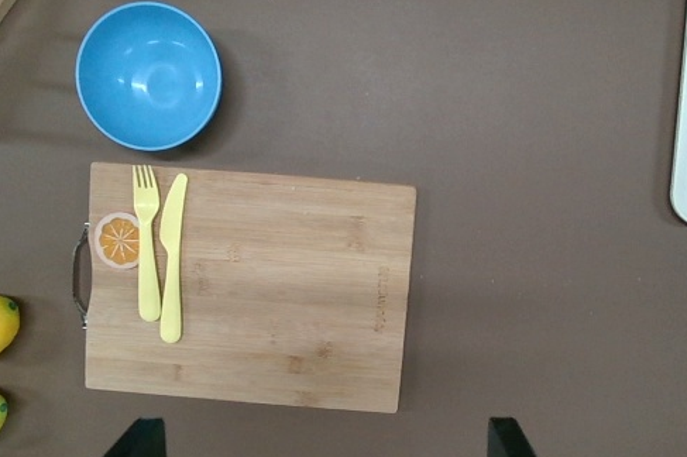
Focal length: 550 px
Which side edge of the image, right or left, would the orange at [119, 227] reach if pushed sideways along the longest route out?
right
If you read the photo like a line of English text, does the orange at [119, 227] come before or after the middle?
before
